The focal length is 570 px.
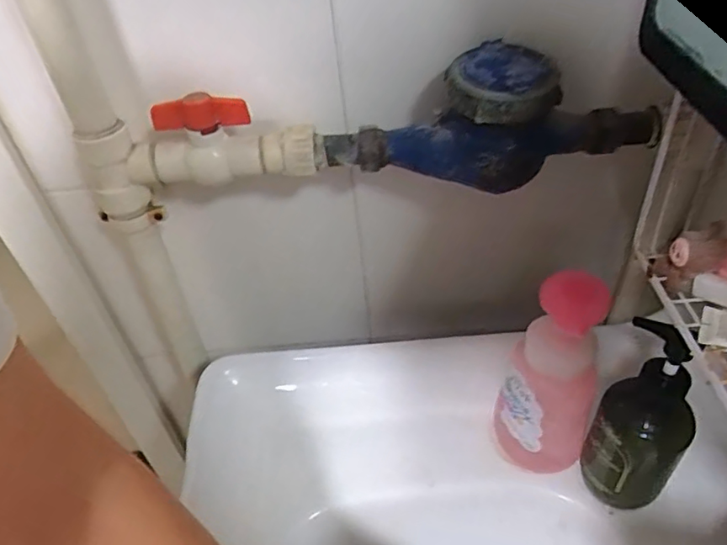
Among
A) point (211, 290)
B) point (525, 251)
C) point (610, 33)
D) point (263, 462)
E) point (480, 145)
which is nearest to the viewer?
point (610, 33)

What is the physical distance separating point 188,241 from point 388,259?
224mm

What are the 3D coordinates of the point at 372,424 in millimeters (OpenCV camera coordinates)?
(8, 141, 526)

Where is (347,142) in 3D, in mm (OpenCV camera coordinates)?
(-13, -106, 463)

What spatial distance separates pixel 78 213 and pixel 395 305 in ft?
1.130

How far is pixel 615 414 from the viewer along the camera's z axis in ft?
1.342

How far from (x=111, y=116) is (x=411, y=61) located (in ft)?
1.053

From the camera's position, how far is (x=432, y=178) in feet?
1.573

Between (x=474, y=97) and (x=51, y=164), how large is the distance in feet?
1.260

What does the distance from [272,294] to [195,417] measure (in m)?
0.193

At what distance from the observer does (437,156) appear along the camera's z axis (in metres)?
0.449

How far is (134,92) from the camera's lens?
47.1 centimetres

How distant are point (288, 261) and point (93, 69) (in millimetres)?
285

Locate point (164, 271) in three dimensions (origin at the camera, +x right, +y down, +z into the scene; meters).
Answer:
(-0.192, -0.001, 0.547)

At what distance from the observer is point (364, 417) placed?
0.529 metres

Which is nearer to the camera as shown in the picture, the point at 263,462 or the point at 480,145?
the point at 480,145

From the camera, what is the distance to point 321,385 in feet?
1.758

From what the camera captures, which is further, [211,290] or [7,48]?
[211,290]

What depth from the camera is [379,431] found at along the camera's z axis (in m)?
0.523

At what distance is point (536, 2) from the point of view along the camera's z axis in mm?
330

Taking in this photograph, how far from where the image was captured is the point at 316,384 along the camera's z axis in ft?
1.756

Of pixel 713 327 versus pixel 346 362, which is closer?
pixel 713 327

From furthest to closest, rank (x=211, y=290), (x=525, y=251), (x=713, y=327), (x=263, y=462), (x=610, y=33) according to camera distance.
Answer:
(x=211, y=290), (x=525, y=251), (x=263, y=462), (x=610, y=33), (x=713, y=327)
